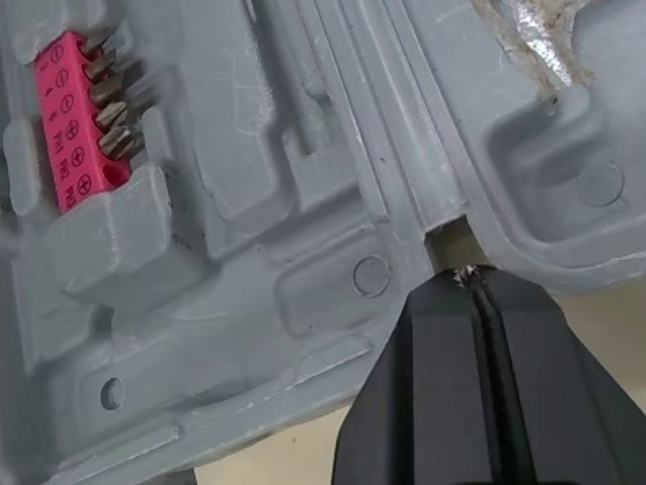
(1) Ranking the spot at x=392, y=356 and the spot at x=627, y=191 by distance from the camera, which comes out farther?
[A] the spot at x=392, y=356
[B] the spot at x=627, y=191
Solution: [B]
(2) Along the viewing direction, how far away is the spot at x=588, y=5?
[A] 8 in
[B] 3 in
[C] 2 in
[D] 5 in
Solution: [D]
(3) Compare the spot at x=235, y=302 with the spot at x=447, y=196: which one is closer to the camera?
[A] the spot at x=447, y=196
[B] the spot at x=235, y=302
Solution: [A]
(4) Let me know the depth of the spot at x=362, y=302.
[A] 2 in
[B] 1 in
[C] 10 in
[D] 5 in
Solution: [D]
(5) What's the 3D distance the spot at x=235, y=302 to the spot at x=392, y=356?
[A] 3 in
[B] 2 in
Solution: [A]
